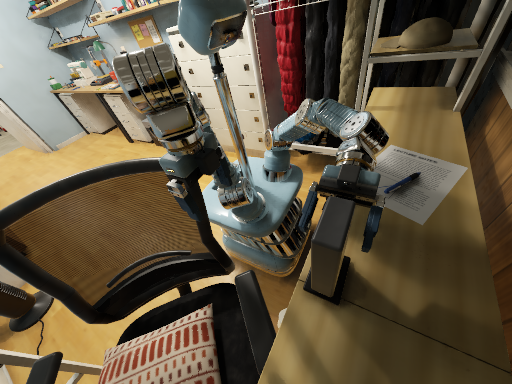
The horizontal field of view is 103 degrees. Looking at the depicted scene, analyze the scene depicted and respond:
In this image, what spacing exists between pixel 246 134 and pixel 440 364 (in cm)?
189.0

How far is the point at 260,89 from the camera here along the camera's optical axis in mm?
1426

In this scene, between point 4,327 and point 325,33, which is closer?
point 325,33

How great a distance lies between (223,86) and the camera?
0.719 m

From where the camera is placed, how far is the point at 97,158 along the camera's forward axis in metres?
2.842

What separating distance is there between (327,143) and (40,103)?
4195 mm

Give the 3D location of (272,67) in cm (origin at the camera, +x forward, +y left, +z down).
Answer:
(159.8, -13.0, -98.1)

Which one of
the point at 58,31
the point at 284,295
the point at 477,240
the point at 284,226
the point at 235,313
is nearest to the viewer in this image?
the point at 477,240

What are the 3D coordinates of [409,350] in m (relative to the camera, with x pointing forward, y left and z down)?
(0.341, -0.258, 0.267)

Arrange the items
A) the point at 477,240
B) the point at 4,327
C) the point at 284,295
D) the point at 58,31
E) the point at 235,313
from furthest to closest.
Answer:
the point at 58,31, the point at 4,327, the point at 284,295, the point at 235,313, the point at 477,240

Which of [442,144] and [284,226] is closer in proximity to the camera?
[442,144]

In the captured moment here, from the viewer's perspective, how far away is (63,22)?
2815 millimetres

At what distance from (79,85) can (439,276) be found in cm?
418.1

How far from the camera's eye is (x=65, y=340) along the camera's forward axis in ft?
3.859

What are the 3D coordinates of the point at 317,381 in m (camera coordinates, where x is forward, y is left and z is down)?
(0.335, -0.102, 0.313)

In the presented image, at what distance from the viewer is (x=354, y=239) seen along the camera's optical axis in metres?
0.499

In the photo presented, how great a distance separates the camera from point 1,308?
1.173 meters

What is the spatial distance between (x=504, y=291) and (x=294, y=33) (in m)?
1.367

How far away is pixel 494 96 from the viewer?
0.785 metres

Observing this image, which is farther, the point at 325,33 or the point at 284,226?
the point at 325,33

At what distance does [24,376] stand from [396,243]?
1.890 metres

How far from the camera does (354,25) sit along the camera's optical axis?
0.993m

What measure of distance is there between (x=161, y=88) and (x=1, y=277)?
214.4 centimetres
